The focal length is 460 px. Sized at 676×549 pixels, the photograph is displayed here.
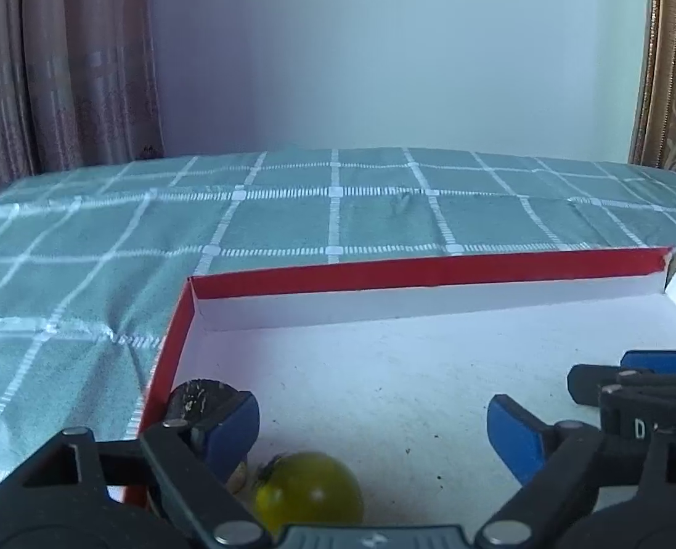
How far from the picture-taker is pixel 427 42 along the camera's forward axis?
0.947 metres

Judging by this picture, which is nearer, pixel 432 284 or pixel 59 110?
pixel 432 284

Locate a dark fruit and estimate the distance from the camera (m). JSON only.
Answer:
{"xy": [199, 399], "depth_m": 0.157}

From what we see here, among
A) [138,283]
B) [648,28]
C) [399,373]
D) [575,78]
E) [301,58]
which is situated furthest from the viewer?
[301,58]

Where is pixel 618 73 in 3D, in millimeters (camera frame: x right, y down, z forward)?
(633, -473, 840)

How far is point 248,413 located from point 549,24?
1.058 metres

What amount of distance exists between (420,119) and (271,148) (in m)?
0.391

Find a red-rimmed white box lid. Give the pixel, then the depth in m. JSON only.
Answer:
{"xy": [325, 276], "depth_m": 0.244}

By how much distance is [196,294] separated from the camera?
0.776 feet

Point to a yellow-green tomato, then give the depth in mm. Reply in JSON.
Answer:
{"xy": [307, 495], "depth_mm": 123}

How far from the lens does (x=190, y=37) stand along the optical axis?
1054 millimetres

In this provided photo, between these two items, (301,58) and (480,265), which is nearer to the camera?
(480,265)

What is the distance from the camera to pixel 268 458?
17.3cm

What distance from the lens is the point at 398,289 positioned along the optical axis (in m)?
0.249

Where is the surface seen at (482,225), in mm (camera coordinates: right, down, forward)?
(120, -42, 372)

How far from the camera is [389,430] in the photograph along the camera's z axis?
18.6 cm

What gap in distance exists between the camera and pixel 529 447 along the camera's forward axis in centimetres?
10.4

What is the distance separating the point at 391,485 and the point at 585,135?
104.7cm

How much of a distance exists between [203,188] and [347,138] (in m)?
0.732

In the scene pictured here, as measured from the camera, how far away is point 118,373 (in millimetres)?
218
